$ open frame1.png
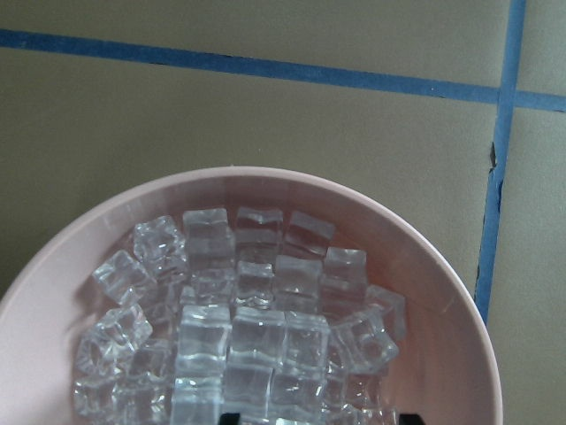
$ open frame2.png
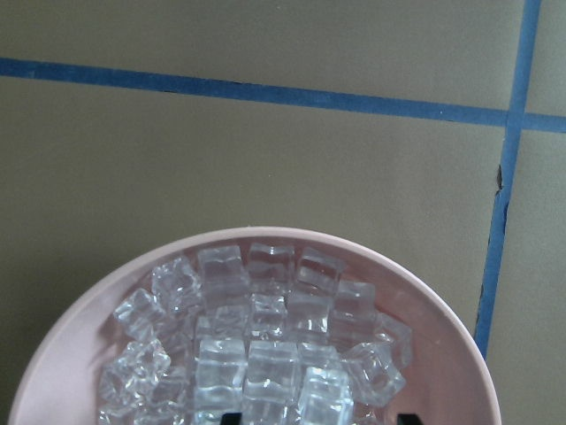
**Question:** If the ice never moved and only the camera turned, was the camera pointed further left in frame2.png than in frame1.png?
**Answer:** yes

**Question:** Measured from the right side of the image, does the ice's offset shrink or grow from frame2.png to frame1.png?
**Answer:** grow

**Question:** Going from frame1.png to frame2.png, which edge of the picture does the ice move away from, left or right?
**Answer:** left

